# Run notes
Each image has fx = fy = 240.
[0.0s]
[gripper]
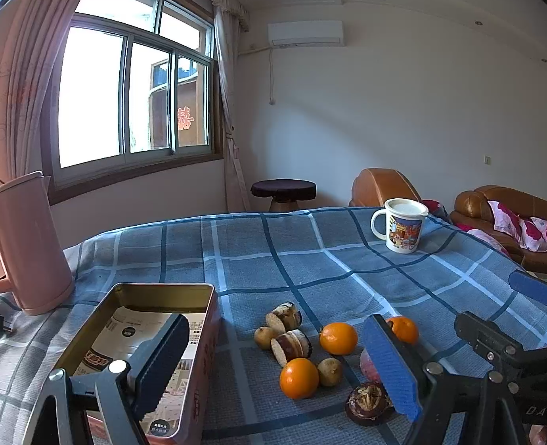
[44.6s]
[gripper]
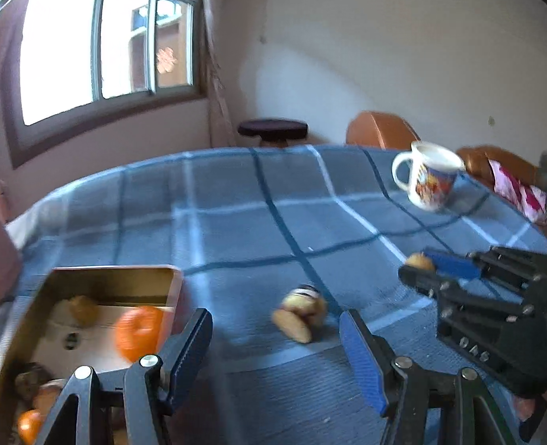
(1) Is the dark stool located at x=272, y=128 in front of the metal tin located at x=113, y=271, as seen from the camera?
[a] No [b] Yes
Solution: a
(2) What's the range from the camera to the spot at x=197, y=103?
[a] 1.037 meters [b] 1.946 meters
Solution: b
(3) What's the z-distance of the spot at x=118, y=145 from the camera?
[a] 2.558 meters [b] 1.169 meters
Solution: b
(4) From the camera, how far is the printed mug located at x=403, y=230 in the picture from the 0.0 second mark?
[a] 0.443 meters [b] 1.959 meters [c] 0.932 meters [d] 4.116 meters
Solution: a
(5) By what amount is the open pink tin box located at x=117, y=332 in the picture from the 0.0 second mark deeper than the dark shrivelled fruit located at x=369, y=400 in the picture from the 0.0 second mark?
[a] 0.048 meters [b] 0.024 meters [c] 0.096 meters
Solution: c
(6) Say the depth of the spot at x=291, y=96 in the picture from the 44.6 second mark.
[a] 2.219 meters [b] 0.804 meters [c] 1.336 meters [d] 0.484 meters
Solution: a
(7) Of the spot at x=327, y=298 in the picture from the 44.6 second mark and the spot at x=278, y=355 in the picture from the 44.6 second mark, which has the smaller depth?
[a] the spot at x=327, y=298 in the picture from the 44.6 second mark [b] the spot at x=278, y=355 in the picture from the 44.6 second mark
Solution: b
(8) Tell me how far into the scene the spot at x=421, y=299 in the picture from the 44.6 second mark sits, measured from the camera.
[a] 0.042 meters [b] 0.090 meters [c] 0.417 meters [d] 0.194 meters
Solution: d
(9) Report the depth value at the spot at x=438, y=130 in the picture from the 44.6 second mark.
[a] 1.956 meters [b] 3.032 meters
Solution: a
